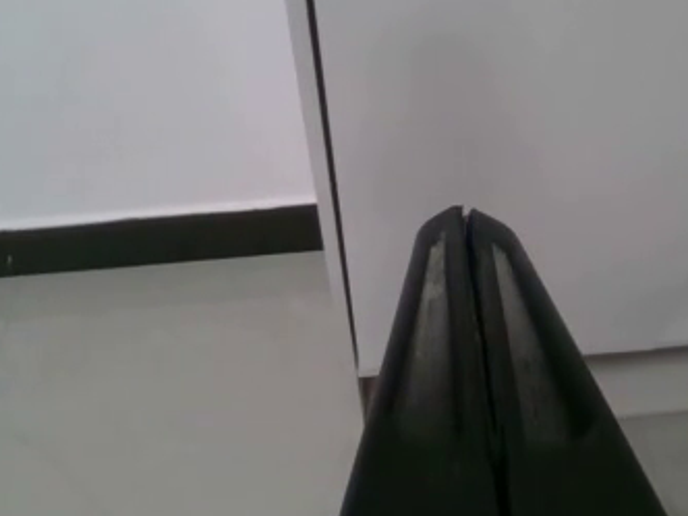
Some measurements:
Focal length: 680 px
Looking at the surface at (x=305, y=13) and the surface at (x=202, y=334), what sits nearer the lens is the surface at (x=305, y=13).
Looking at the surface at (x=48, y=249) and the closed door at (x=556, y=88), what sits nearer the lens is the closed door at (x=556, y=88).
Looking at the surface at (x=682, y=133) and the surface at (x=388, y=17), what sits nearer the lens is the surface at (x=388, y=17).
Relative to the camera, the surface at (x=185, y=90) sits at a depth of 534 millimetres.
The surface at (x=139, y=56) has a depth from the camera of 514 millimetres.
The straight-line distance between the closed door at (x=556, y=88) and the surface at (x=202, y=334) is 409 millimetres.
